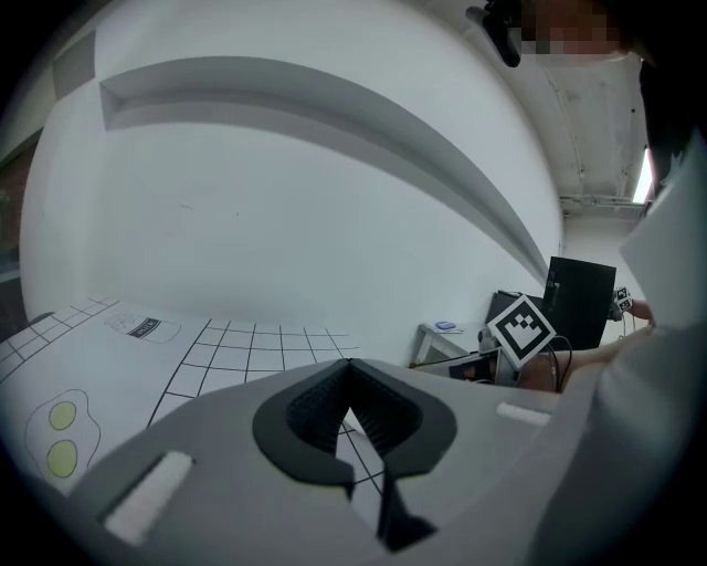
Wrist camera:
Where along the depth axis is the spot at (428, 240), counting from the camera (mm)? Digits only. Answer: 667
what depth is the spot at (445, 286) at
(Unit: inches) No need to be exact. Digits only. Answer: 30
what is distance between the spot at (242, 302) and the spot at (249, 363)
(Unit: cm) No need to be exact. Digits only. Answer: 26
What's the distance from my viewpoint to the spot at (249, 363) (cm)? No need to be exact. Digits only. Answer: 26
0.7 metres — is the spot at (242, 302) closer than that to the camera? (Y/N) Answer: Y.
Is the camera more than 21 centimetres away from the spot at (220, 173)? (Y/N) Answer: Y.
